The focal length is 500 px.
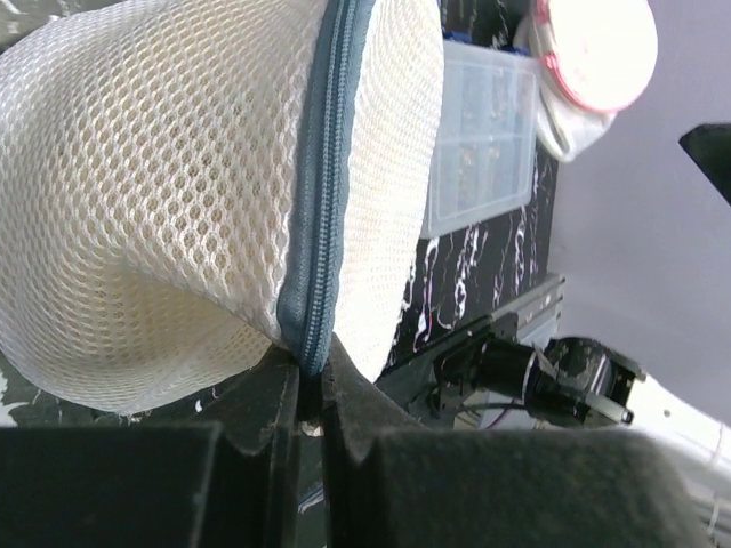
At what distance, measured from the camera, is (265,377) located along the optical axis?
0.099m

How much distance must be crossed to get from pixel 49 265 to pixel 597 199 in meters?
0.739

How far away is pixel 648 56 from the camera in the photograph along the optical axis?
51.5 cm

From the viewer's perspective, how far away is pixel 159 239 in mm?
111

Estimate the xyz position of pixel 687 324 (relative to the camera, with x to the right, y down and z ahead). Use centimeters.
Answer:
(43.3, 6.9, 70.5)

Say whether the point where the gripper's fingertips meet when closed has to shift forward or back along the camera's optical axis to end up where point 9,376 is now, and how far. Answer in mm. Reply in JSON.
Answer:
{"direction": "forward", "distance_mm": 40}

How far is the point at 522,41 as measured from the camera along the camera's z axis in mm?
493

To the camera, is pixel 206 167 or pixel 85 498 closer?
pixel 85 498

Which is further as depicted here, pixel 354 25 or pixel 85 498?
pixel 354 25

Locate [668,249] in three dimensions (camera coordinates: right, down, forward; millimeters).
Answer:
(402, -33, 695)

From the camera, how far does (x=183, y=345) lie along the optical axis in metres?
0.146

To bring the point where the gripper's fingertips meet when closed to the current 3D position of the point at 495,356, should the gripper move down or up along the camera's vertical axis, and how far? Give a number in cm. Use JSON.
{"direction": "down", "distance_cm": 7.1}

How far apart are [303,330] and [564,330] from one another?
0.785 meters

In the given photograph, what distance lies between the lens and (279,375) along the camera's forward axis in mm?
101

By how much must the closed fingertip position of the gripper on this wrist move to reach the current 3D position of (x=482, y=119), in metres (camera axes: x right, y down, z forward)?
(0.109, -0.142, 0.255)

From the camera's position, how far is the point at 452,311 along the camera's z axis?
0.516m

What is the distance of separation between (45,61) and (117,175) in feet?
0.171

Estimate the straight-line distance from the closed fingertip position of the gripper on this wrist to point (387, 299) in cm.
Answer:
8.2

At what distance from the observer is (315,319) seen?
4.12 inches

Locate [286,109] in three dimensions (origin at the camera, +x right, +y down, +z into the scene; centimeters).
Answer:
(-1.7, -3.5, 10.3)

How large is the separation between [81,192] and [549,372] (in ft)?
1.569

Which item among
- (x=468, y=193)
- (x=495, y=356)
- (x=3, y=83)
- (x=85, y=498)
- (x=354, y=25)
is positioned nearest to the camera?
(x=85, y=498)

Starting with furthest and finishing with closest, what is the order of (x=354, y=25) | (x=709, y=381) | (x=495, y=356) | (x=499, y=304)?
1. (x=709, y=381)
2. (x=499, y=304)
3. (x=495, y=356)
4. (x=354, y=25)

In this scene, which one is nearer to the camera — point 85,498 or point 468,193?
point 85,498

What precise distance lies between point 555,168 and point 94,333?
673 millimetres

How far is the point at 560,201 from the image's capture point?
75.8 centimetres

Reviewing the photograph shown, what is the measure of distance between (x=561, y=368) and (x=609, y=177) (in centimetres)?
34.6
